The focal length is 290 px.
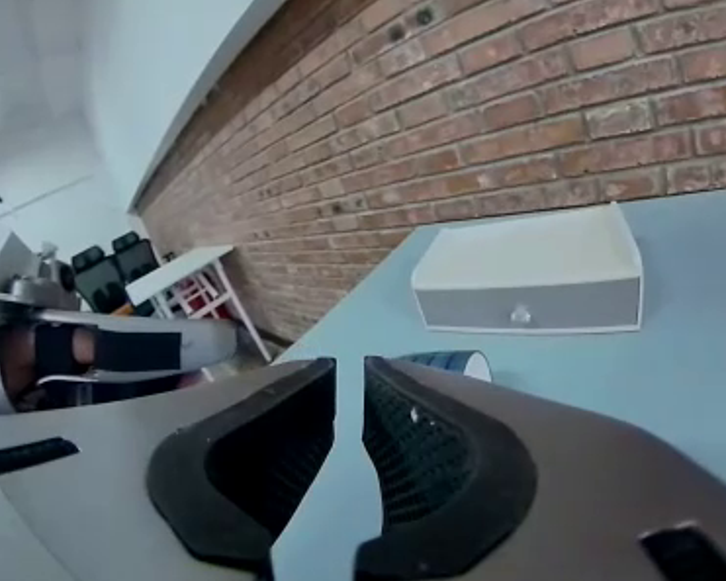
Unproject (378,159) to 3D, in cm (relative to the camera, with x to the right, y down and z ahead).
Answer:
(4.2, -31.6, 67.0)

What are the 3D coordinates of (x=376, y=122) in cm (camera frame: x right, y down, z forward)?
(3.7, -38.4, 60.8)

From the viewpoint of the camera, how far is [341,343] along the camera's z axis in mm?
439

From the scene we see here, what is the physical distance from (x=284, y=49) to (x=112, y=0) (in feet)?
4.69

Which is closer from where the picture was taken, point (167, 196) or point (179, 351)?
point (179, 351)

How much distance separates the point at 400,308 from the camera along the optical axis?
0.46 meters

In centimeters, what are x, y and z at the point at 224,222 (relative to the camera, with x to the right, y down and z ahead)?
(-74.4, -34.4, 144.9)

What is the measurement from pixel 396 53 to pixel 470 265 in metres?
0.47

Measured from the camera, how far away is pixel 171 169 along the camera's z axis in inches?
62.74

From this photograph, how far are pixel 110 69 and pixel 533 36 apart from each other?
2.37m

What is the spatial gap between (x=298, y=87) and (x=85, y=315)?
2.633ft

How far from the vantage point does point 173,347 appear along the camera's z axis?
0.13 meters

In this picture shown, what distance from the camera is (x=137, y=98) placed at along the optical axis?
3.630 ft

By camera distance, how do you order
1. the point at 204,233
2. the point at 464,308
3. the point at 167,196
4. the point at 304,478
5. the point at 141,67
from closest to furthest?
1. the point at 304,478
2. the point at 464,308
3. the point at 141,67
4. the point at 204,233
5. the point at 167,196

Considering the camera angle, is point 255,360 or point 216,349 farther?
point 255,360

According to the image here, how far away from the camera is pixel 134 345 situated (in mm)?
117

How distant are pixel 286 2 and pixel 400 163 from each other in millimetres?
530

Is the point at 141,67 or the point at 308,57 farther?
the point at 141,67

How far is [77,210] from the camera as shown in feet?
9.18

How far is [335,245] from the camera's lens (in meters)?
0.97

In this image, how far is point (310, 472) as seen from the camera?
101 mm

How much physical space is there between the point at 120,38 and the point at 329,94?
1.50 metres

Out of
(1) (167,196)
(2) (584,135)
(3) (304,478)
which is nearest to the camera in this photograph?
(3) (304,478)
